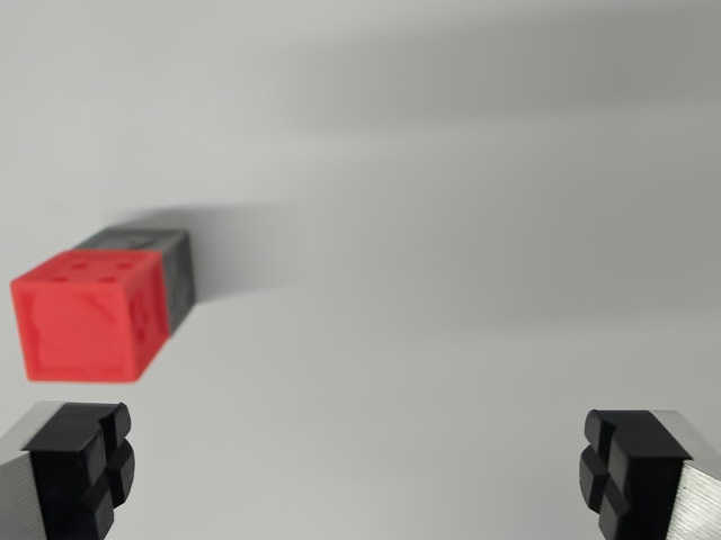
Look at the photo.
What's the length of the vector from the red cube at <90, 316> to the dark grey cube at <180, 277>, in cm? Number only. 8.9
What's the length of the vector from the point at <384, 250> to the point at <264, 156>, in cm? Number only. 9.9
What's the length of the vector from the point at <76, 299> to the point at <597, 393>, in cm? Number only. 34.3
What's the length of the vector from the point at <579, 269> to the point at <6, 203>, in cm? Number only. 38.0
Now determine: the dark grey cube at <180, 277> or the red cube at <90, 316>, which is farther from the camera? dark grey cube
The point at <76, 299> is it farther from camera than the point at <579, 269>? No.
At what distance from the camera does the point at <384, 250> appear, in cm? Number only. 38.2
